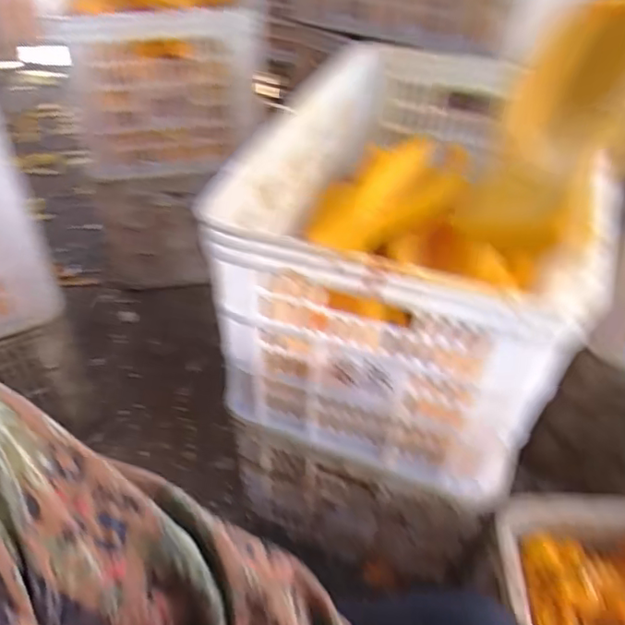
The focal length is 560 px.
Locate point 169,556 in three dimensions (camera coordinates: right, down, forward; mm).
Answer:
(-65, 111, 241)

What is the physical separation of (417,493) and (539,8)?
2.501 ft

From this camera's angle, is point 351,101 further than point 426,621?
Yes

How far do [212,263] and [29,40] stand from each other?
1863mm

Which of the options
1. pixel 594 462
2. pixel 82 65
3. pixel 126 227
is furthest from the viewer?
pixel 126 227

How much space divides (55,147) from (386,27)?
1137 millimetres

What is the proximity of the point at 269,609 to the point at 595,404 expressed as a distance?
0.739m

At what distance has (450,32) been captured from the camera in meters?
1.037

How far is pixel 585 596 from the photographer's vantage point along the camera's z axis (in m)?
0.552

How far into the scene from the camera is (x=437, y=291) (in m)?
0.479

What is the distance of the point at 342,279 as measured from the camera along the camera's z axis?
0.508m

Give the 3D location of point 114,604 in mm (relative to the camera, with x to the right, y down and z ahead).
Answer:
(-79, 117, 209)

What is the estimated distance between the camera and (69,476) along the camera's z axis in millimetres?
214

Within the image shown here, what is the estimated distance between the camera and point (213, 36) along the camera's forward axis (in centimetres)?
99.1

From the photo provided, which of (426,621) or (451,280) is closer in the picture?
(426,621)

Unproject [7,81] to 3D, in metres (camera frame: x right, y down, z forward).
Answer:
(-1.148, -0.847, 2.151)

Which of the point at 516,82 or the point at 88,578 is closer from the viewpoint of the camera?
the point at 88,578

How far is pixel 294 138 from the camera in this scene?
2.278ft

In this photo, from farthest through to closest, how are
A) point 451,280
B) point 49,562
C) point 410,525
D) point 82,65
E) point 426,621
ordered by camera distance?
point 82,65 > point 410,525 > point 451,280 > point 426,621 > point 49,562

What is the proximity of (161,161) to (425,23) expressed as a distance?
54.1 cm

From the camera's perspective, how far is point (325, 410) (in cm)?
64.5

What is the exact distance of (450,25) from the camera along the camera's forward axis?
3.376 feet

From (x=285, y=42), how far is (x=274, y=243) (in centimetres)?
119.4
